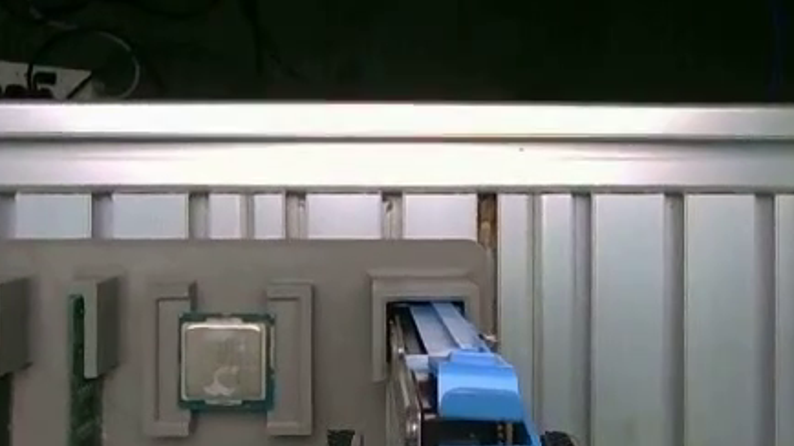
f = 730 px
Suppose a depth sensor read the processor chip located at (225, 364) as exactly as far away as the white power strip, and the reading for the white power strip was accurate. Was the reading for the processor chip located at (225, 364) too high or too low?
too high
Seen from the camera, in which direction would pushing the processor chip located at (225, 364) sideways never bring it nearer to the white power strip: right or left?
right
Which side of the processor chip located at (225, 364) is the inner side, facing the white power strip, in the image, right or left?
left
